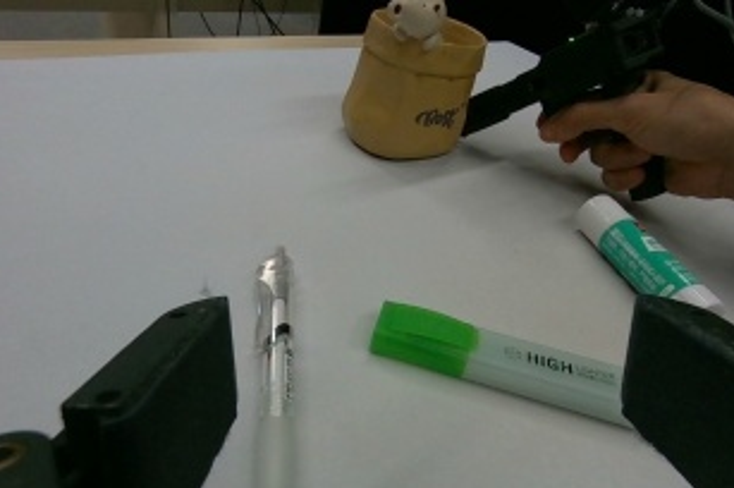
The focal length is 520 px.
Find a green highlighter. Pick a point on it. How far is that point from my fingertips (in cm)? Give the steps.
Where the fingertips would meet: at (436, 316), depth ≈ 11.2 cm
Green highlighter: at (517, 362), depth ≈ 20.6 cm
Ahead = object depth − fingertip depth = 20.6 − 11.2 = 9.4 cm
Right of the fingertips ≈ 4.1 cm
Down from the fingertips ≈ 2.4 cm
Straight-line distance = √(ahead² + right² + down²) = √(9.4² + 4.1² + 2.4²) = 10.5 cm
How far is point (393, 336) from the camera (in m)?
0.21
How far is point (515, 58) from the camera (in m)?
0.60
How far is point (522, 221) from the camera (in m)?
0.32
